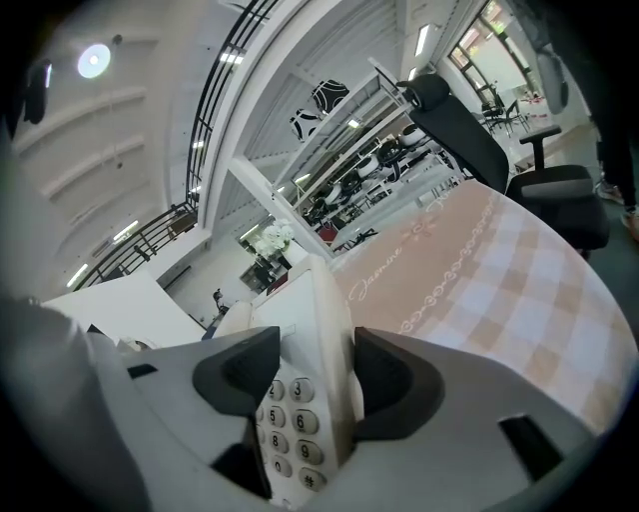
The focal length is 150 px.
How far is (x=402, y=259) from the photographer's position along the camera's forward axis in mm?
301

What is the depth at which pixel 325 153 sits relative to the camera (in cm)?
561.2

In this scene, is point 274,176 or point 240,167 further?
point 274,176

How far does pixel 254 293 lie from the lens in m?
4.662

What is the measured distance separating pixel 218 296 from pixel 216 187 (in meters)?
2.493

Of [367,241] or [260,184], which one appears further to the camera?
[260,184]

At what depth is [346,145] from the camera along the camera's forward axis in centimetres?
520.2

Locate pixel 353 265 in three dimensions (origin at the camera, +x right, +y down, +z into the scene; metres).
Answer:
(0.107, 0.035, 0.452)

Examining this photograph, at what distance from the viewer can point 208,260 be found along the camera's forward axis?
4100 millimetres

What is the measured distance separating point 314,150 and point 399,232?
6.878 feet

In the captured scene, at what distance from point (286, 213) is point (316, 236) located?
56.3 centimetres

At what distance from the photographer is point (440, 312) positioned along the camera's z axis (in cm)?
15.9

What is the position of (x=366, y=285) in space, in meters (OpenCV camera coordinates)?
(0.109, 0.072, 0.330)

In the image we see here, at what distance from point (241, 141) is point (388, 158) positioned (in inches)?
75.61

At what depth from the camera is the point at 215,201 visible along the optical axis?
257.3cm

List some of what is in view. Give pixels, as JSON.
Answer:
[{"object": "number keys", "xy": [292, 433]}]

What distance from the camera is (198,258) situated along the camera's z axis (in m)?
3.923

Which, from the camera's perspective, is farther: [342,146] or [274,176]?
[342,146]
